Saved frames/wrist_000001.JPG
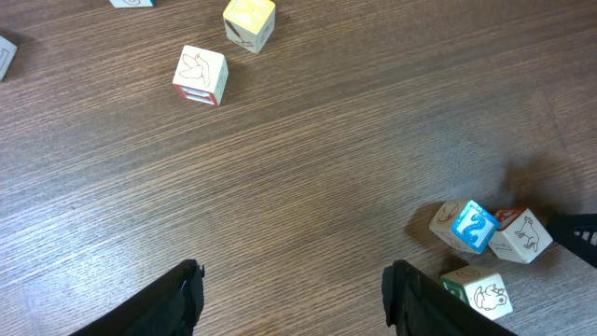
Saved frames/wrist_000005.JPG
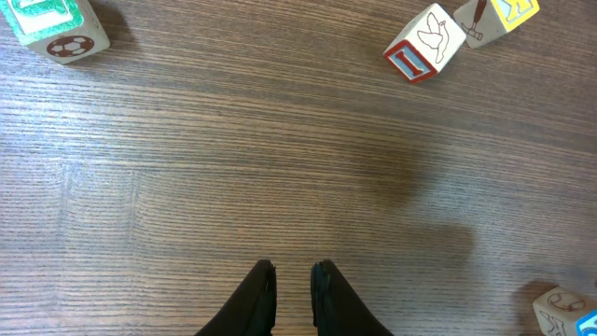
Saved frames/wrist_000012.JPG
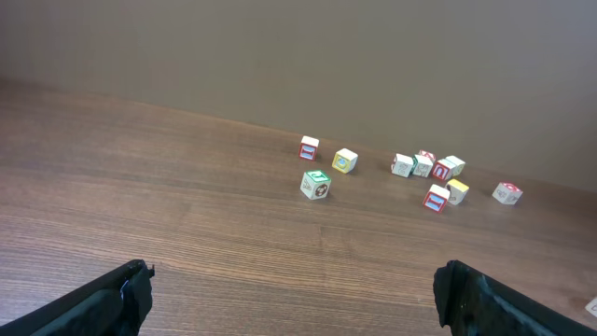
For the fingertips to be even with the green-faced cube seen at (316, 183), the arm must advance 29.8 centimetres.
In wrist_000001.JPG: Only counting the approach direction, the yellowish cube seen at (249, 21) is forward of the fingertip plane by 17.6 centimetres.
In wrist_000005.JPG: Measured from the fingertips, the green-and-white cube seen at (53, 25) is 15.8 centimetres away.
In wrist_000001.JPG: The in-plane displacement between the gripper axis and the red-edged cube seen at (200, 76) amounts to 6.9 centimetres to the left and 3.7 centimetres up.
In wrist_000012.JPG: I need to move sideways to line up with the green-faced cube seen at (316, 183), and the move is 2.5 centimetres to the right.
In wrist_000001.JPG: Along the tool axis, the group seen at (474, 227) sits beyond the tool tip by 10.7 centimetres.
